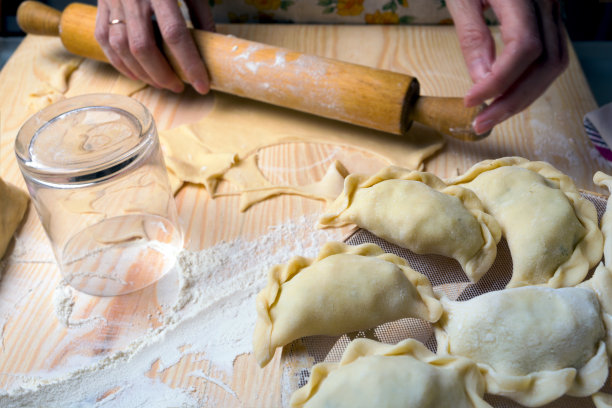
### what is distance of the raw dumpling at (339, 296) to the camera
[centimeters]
39.4 centimeters

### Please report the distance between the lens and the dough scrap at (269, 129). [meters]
0.575 meters

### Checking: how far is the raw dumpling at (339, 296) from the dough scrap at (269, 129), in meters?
0.211 meters

